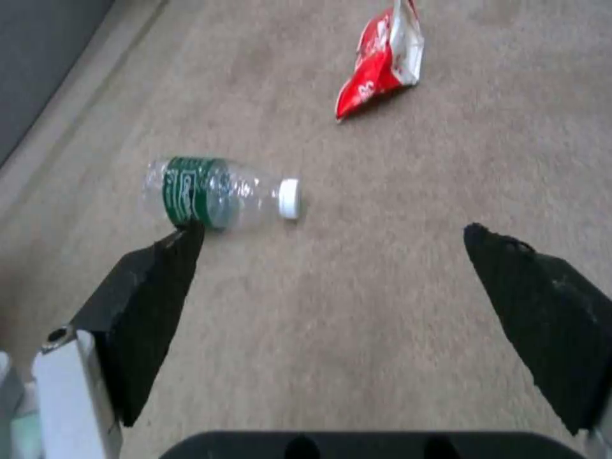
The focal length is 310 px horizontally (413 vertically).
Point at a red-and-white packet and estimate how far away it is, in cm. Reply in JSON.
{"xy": [389, 48], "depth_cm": 34.6}
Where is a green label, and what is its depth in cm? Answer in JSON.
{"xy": [185, 177], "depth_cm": 32.3}
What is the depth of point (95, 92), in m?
0.660
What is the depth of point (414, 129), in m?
0.344
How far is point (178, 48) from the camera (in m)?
0.643
